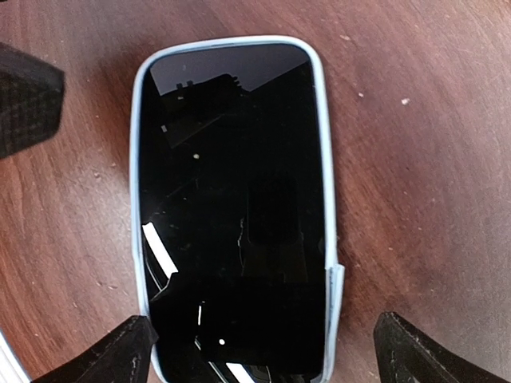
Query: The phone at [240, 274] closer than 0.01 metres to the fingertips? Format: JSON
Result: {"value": false}
